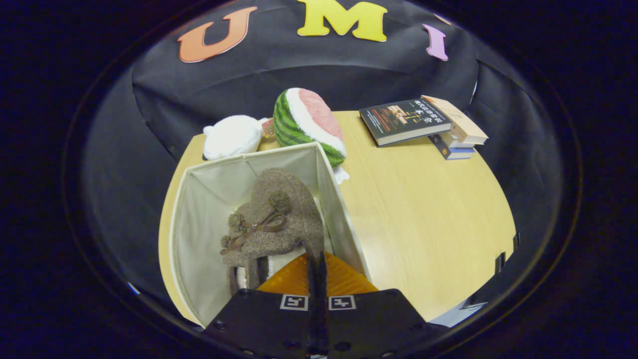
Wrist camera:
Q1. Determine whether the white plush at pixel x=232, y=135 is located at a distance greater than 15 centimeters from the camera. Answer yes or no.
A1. Yes.

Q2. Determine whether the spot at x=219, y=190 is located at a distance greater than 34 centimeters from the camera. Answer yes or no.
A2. No.

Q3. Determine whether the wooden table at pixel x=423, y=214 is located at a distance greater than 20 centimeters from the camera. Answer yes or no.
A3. Yes.

